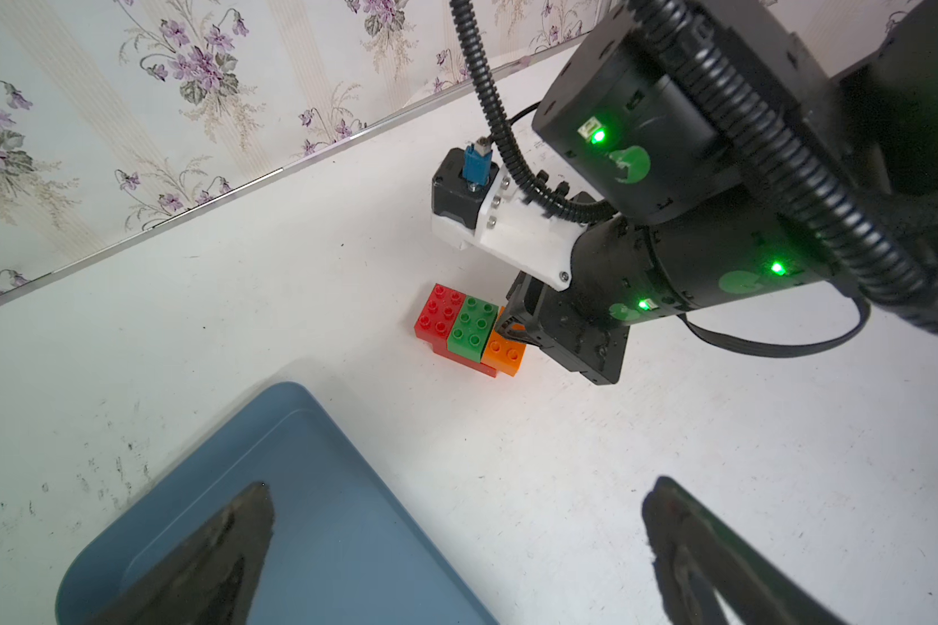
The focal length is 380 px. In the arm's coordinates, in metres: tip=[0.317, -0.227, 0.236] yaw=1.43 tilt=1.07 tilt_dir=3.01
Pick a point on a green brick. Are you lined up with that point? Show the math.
Green brick: at (474, 324)
Spot straight below the gripper: (468, 538)
Error right in the picture ~ 0.007 m
Error up in the picture ~ 0.148 m
Picture right, in the arm's axes = (cos(yaw), sin(yaw)) = (cos(1.43), sin(1.43)) = (0.140, 0.990)
Picture up, in the arm's axes = (-sin(yaw), cos(yaw)) = (-0.990, 0.140)
Move = error right * picture right + error up * picture up = 0.007 * (0.140, 0.990) + 0.148 * (-0.990, 0.140) = (-0.146, 0.028) m
Target = tip + move = (0.317, -0.227) + (-0.146, 0.028) = (0.171, -0.199) m
Length of the move = sqrt((-0.146)**2 + 0.028**2) = 0.149 m
Lined up (within 0.02 m)? 0.149 >= 0.02, so no
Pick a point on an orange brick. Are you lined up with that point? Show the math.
Orange brick: at (503, 352)
Spot straight below the gripper: (468, 538)
Error right in the picture ~ 0.032 m
Error up in the picture ~ 0.123 m
Picture right, in the arm's axes = (cos(yaw), sin(yaw)) = (cos(1.43), sin(1.43)) = (0.140, 0.990)
Picture up, in the arm's axes = (-sin(yaw), cos(yaw)) = (-0.990, 0.140)
Move = error right * picture right + error up * picture up = 0.032 * (0.140, 0.990) + 0.123 * (-0.990, 0.140) = (-0.117, 0.049) m
Target = tip + move = (0.317, -0.227) + (-0.117, 0.049) = (0.200, -0.178) m
Length of the move = sqrt((-0.117)**2 + 0.049**2) = 0.127 m
Lined up (within 0.02 m)? 0.127 >= 0.02, so no
